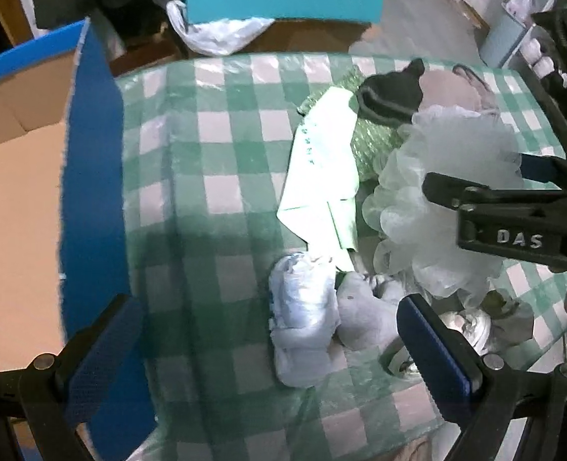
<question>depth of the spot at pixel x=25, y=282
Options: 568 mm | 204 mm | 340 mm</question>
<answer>204 mm</answer>
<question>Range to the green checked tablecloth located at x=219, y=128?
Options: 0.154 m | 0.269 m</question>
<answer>0.269 m</answer>
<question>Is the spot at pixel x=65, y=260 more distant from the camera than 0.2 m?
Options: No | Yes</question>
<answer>No</answer>
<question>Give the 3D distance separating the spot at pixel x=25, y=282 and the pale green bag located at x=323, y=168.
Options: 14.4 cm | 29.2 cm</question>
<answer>29.2 cm</answer>
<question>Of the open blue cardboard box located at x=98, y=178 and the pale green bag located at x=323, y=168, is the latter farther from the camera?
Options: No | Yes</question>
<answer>Yes</answer>
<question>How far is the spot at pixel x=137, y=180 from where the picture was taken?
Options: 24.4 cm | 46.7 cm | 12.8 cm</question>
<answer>24.4 cm</answer>
